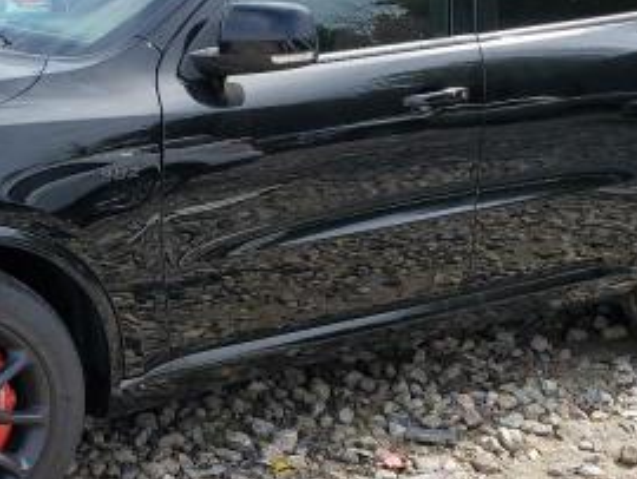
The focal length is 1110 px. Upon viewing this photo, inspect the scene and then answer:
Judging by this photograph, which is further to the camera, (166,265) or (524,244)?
(524,244)

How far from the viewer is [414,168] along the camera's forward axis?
3.41m

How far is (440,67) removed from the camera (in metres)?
3.43

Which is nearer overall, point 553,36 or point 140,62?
point 140,62

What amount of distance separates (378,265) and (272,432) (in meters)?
0.67

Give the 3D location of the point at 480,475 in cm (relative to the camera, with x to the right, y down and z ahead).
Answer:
(49, 72, 350)

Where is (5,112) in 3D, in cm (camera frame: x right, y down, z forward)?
(-78, -32, 271)

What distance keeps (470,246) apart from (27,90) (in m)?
1.54

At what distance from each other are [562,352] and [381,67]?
1642mm

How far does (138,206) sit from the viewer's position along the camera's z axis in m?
2.88

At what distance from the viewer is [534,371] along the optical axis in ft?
13.9

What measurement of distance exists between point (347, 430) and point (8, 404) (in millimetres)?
1254

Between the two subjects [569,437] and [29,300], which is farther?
[569,437]

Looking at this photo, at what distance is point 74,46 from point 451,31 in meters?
1.19

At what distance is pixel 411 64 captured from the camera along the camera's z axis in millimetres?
3374

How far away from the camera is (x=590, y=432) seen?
3.82 m

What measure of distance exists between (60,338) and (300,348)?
805mm

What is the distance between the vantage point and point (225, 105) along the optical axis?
3007mm

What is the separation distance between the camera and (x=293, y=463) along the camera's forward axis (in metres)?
3.47

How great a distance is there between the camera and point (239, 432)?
362 centimetres

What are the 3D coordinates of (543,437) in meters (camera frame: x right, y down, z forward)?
(0.73, 0.65, 3.78)
